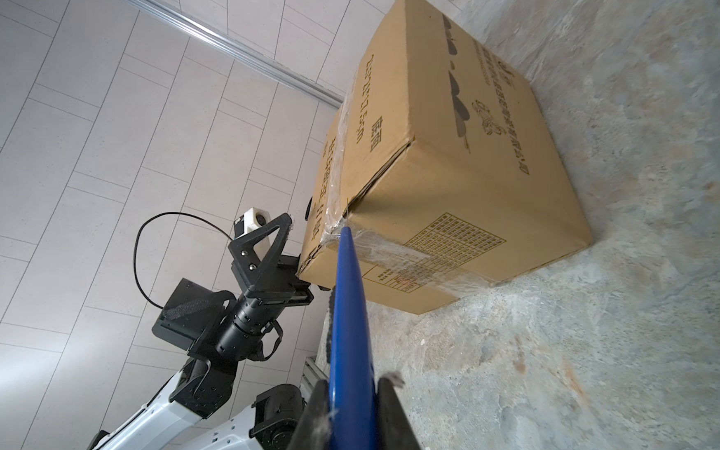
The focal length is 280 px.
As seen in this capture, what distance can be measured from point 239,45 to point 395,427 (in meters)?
0.967

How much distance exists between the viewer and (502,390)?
0.256 meters

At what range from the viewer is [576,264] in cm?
23.6

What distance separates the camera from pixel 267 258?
0.950 ft

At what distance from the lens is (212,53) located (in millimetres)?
796

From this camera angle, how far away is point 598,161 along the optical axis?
0.815ft

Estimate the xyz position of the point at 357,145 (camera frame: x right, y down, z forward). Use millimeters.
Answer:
(-3, -61, 233)

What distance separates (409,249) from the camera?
24.8 cm

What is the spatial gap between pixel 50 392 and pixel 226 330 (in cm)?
58.4

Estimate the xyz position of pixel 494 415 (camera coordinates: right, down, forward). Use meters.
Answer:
(0.124, 0.165, 0.256)

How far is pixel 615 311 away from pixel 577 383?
0.056 meters

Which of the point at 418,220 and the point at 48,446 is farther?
the point at 48,446

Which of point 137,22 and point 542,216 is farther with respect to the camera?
point 137,22

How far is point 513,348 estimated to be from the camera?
10.21 inches

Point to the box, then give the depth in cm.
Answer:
(459, 162), 18.0 cm

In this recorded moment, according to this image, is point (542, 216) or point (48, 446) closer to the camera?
point (542, 216)

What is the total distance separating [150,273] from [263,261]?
1.879ft

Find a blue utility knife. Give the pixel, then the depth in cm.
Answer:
[347, 312], 9.6 cm

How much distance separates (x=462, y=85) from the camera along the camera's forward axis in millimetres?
237
